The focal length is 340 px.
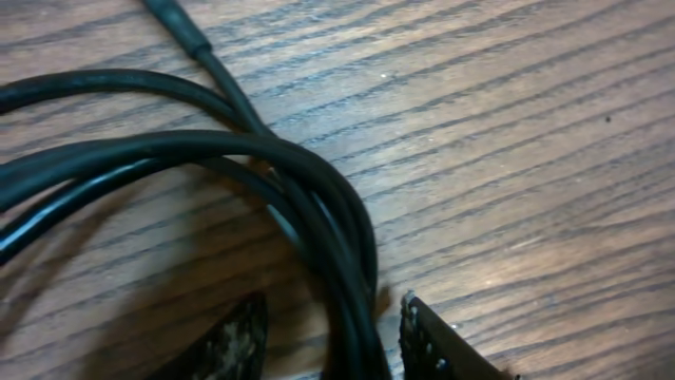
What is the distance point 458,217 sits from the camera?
0.11 meters

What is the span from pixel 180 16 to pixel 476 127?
9.4 centimetres

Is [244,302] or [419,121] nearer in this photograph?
[244,302]

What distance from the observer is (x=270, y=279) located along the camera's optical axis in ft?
0.32

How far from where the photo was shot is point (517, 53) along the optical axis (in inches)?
4.54

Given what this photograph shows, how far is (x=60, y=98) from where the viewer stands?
0.290ft

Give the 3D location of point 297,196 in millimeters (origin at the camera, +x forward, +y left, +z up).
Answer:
(89, 11, -2)

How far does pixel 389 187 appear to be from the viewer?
0.11 m

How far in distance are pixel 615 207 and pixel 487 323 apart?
0.06 meters

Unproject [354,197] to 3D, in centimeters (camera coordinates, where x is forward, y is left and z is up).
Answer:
(9.9, -0.5, -0.2)

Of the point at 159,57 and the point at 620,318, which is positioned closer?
the point at 159,57

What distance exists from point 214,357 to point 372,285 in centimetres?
5.1

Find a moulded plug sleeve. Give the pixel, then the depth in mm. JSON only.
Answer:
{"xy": [179, 21], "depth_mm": 92}

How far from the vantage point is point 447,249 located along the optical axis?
109 mm

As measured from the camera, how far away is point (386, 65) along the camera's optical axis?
106mm

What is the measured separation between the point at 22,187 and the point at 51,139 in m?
0.02

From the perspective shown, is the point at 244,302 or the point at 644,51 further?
the point at 644,51

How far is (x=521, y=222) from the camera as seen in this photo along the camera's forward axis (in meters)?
0.12
